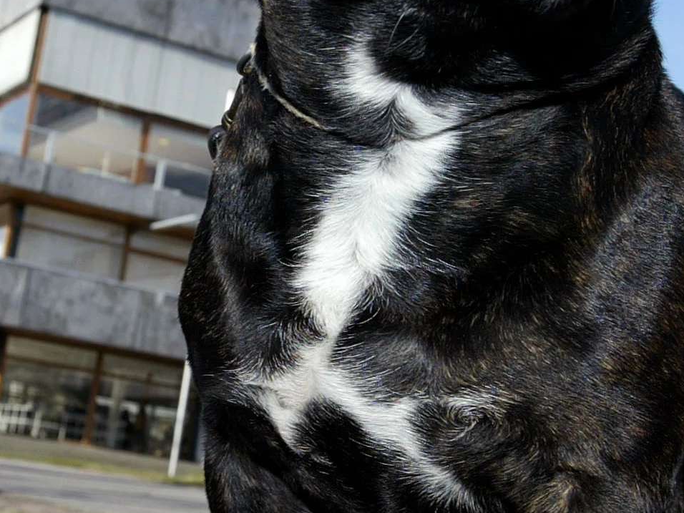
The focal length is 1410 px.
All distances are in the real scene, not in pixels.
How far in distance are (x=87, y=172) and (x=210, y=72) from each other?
4.38 meters

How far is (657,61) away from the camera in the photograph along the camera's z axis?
242cm

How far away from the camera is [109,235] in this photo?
37781 mm

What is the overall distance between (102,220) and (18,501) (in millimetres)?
28777

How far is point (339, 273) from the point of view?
7.38 ft

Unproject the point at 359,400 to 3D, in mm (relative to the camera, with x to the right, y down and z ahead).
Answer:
(28, 224, 2196)

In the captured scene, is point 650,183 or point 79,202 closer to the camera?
point 650,183

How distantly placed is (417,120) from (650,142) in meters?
0.39

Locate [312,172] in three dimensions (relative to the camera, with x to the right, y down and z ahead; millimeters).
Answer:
(-49, -140, 2321)

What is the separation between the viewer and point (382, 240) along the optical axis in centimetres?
226

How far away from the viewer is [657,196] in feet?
7.35

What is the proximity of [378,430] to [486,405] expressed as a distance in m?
0.19

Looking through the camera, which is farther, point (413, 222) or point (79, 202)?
point (79, 202)

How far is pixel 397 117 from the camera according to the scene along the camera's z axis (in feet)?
7.59

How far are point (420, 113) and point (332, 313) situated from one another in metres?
0.36

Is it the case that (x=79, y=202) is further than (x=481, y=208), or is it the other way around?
(x=79, y=202)

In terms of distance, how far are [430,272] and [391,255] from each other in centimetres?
7

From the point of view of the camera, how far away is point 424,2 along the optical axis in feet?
7.22

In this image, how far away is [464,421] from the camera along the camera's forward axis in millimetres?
2147

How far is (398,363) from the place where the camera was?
7.18 feet

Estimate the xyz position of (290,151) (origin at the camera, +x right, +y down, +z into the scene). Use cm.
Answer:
(-9, -18, 234)
